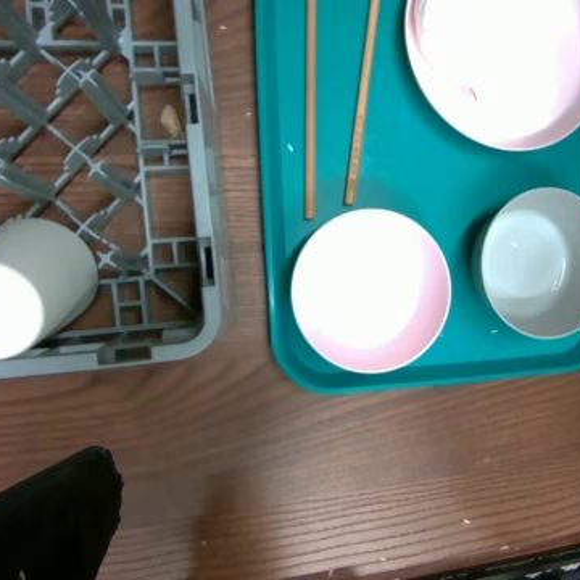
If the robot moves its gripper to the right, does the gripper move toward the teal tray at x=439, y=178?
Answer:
Yes
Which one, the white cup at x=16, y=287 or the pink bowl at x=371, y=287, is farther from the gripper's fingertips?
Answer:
The pink bowl
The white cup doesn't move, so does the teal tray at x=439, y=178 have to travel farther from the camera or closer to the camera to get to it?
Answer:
Closer
